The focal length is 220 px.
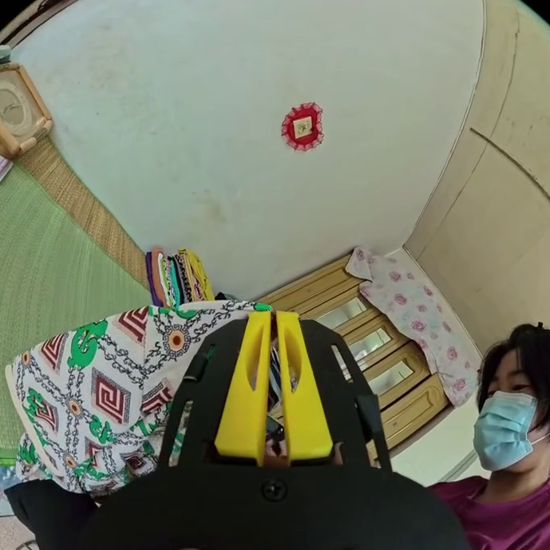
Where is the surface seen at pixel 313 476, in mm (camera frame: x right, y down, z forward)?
(10, 49, 41)

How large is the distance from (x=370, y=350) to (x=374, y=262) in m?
1.18

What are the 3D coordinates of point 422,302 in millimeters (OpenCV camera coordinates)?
(1815, 260, 2413)

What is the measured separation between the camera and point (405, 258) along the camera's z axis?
11.726 ft

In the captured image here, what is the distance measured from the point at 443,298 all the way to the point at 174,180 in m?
4.10

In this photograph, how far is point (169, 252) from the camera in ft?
5.38

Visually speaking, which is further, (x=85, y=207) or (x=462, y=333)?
(x=462, y=333)

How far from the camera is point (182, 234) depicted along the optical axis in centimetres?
158.8

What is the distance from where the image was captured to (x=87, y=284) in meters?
0.71

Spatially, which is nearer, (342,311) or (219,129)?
(219,129)

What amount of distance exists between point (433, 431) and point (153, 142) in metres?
3.42

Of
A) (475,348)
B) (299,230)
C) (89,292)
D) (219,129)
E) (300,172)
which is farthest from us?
(475,348)

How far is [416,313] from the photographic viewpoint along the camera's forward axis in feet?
7.60

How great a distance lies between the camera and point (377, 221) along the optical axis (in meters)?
2.71

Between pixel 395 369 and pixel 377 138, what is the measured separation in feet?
7.61

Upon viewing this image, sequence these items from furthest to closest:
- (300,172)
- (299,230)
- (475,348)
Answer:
(475,348) → (299,230) → (300,172)

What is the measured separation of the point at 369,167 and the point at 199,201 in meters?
1.51

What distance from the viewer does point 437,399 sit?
1853 mm

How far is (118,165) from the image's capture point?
1004 millimetres

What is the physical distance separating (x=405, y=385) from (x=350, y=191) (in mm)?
2108

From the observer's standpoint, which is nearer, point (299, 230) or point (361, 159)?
point (361, 159)

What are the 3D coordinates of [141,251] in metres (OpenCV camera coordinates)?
(-0.947, -0.206, 1.462)

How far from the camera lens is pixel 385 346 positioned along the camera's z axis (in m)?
2.31
